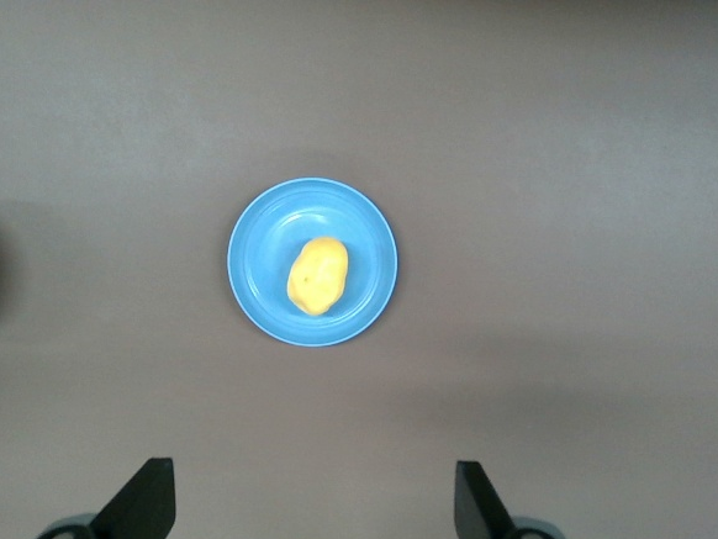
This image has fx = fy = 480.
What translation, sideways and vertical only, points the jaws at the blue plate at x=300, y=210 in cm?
4.5 cm to the left; 11.6 cm up.
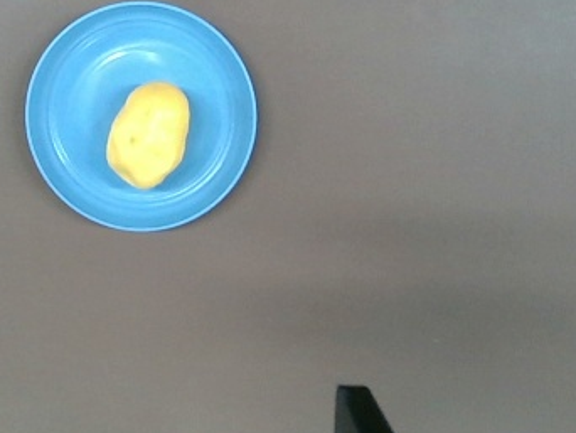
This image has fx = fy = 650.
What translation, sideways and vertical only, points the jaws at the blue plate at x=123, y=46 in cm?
4.5 cm to the left; 11.3 cm up.
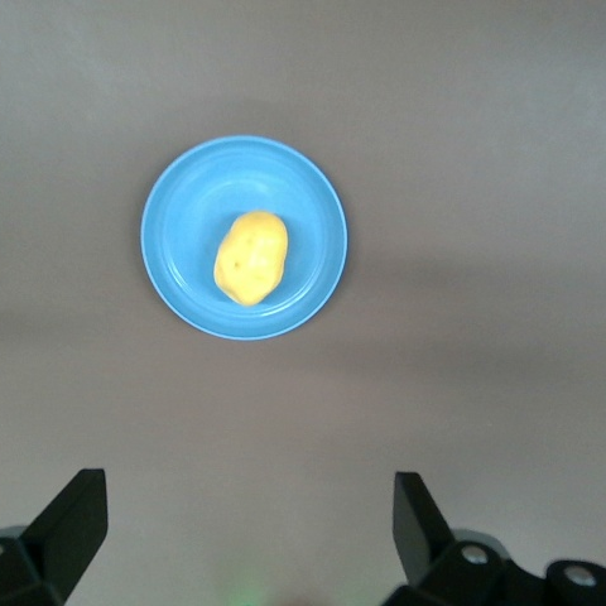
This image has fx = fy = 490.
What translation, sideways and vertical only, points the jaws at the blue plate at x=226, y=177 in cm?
4.4 cm to the left; 14.6 cm up.
